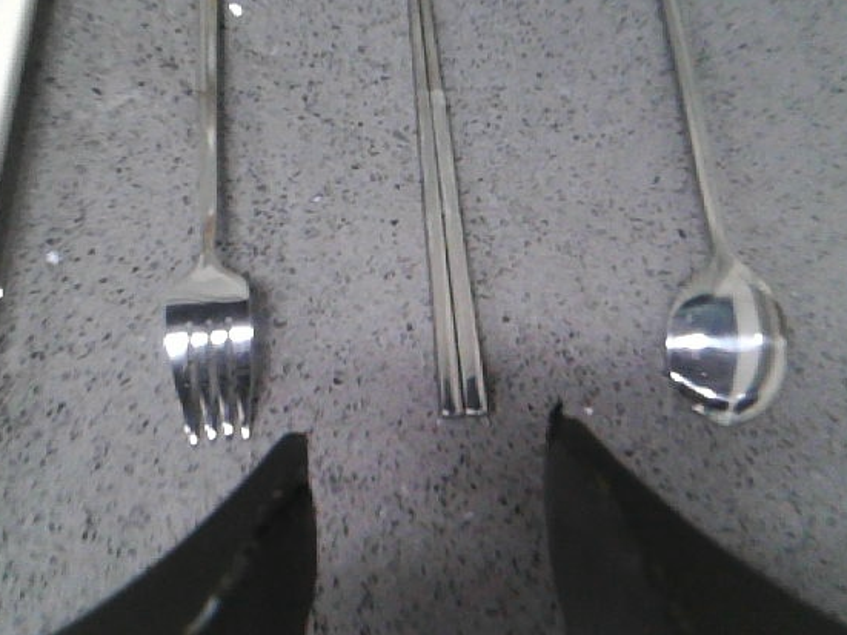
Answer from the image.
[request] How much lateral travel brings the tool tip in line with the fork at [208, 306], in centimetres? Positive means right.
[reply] -6.5
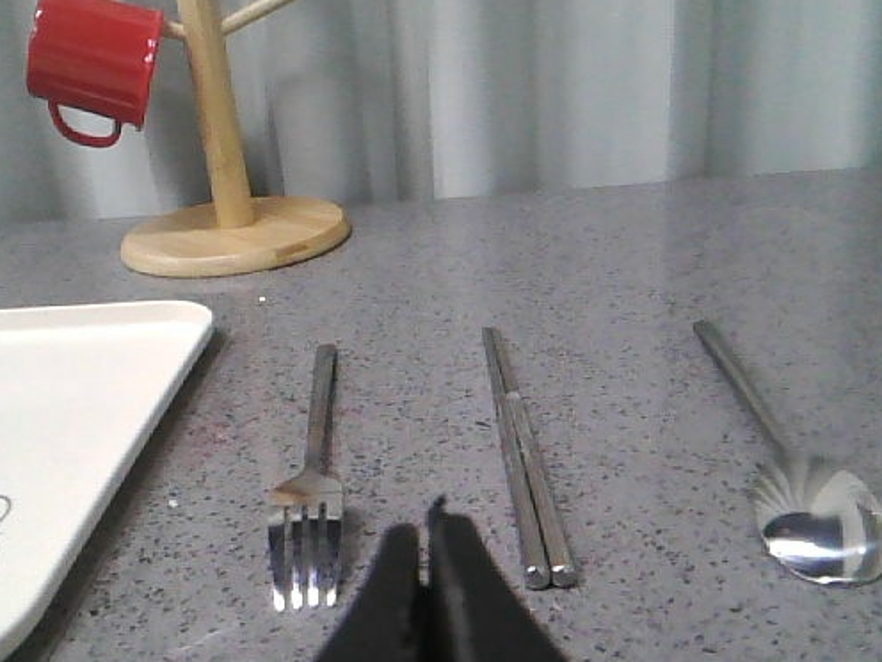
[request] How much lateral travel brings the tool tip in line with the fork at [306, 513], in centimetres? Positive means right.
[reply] -3.7
